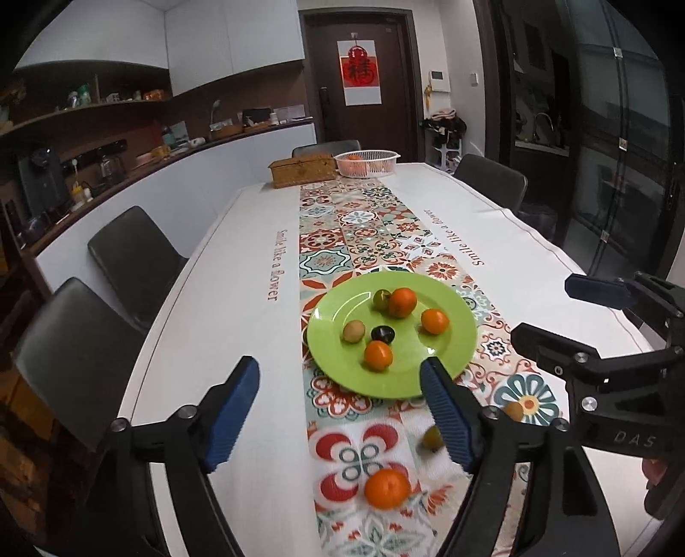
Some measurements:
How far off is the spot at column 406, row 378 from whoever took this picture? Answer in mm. It's 270 mm away.
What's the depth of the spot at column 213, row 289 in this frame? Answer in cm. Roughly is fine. 47 cm or so.
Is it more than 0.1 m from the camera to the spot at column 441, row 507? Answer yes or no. yes
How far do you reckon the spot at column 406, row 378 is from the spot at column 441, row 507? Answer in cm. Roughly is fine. Close to 15 cm.
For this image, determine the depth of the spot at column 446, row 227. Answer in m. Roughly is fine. 0.56 m.
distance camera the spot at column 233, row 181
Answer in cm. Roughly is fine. Estimated at 178 cm.
